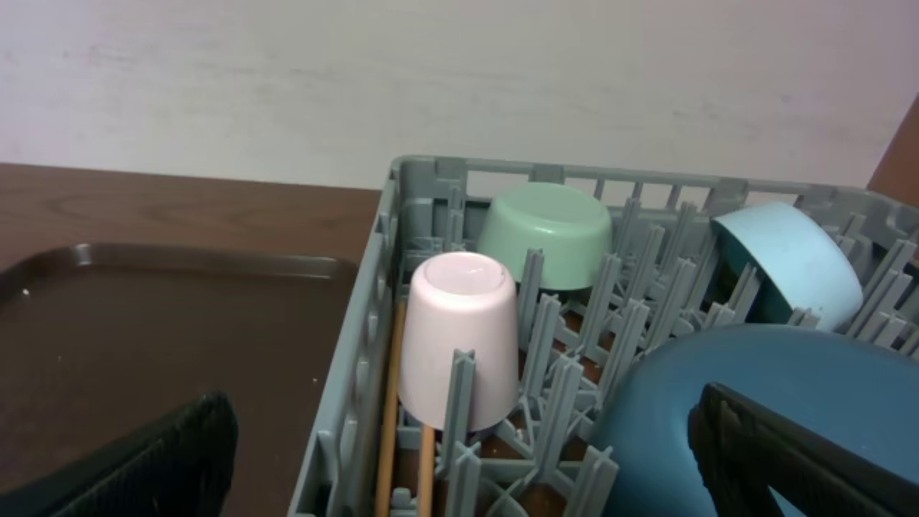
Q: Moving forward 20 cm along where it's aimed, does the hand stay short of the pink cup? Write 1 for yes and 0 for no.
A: 0
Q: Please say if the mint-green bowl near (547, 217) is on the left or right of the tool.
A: Right.
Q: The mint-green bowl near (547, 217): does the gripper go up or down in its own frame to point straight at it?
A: Down.
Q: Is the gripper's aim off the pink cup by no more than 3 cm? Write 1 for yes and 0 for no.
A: 0
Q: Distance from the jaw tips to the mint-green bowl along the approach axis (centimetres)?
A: Approx. 26.8 cm.
